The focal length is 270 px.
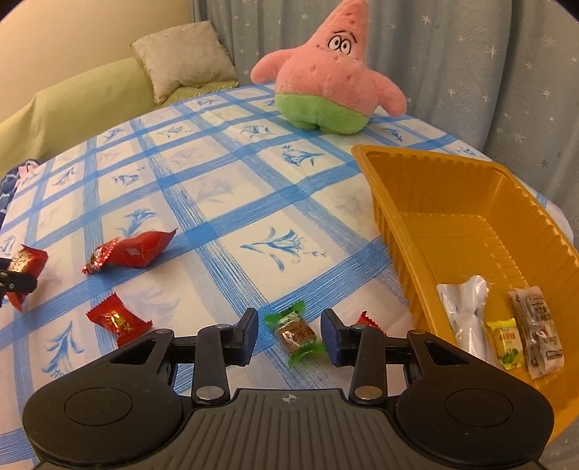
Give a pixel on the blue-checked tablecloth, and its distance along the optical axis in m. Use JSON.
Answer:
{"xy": [224, 202], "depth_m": 0.282}

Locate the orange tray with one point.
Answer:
(390,231)

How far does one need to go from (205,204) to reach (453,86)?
0.54 metres

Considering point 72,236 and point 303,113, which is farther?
point 303,113

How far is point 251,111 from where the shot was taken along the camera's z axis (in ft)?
1.58

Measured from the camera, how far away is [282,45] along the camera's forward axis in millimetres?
780

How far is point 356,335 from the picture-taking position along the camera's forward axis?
9.3 centimetres

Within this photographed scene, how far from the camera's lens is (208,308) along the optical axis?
19.5 centimetres

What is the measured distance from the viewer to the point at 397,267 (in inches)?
8.27

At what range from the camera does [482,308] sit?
0.16m

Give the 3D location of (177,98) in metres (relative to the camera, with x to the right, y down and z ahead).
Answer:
(-0.457, -0.624, 0.915)

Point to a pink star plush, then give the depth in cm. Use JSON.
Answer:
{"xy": [333, 79], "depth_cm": 31.7}

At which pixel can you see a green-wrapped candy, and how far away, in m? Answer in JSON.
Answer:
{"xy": [295, 332], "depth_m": 0.170}

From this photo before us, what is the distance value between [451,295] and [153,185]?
344 millimetres

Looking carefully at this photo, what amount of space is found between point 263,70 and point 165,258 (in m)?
0.34

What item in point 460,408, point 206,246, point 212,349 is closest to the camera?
point 460,408

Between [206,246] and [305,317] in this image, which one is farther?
[206,246]

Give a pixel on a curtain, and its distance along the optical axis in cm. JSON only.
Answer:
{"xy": [470, 54], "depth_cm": 32.8}

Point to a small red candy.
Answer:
(367,321)

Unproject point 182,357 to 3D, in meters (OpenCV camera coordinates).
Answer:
(-0.036, 0.037, 0.082)

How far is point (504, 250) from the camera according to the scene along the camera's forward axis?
234mm

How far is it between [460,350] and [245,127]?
44.2 centimetres

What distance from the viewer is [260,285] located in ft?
0.69
